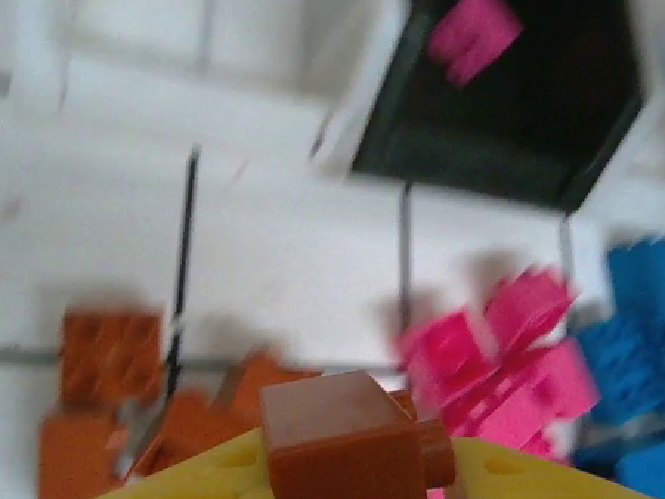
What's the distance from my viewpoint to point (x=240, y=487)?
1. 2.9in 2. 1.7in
1
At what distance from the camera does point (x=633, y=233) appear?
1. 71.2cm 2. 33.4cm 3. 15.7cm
2
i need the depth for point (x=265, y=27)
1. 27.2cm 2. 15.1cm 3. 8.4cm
1
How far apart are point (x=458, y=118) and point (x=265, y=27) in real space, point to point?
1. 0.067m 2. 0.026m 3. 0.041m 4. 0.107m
4
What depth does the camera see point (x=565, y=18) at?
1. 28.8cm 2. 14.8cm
1
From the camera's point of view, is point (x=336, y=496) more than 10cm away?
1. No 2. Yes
1
